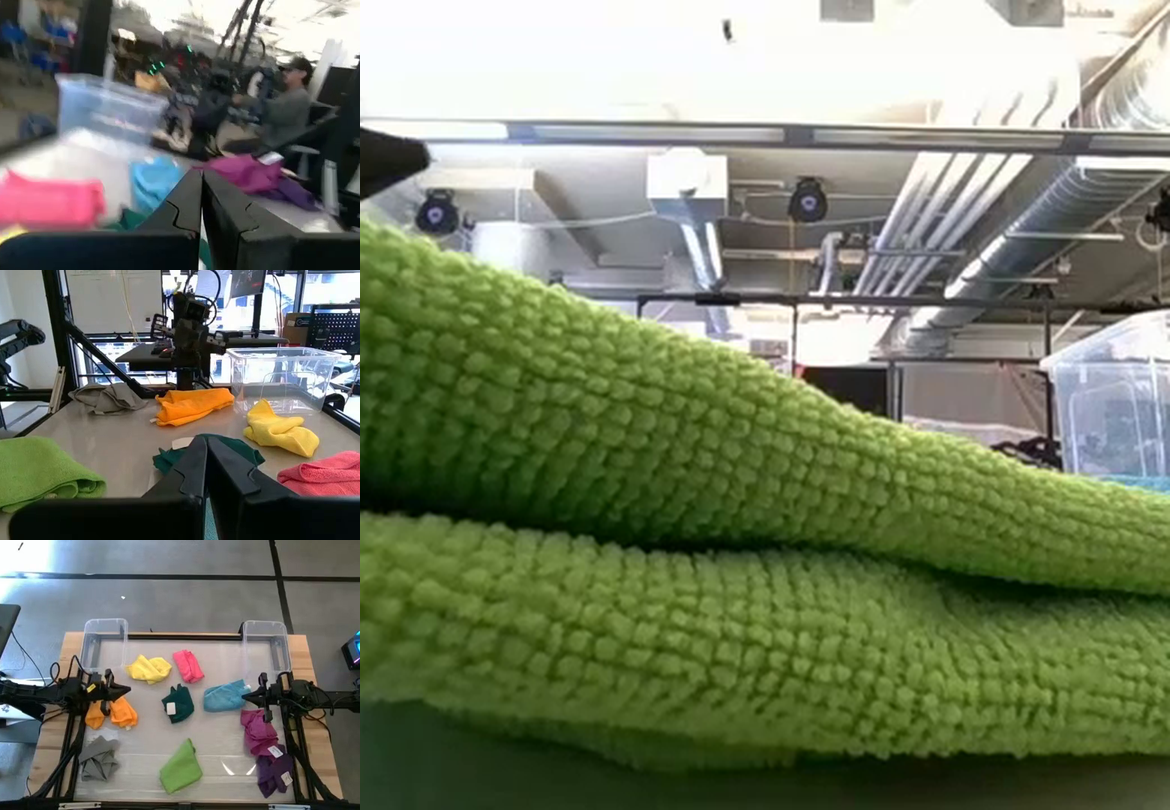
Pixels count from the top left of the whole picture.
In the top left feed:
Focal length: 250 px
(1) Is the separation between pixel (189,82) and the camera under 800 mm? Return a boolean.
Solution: True
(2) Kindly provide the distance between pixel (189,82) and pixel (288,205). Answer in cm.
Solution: 38.4
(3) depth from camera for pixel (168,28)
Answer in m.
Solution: 4.082
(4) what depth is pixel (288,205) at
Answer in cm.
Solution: 61.4
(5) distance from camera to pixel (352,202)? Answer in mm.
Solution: 732
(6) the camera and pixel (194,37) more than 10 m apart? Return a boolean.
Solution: False
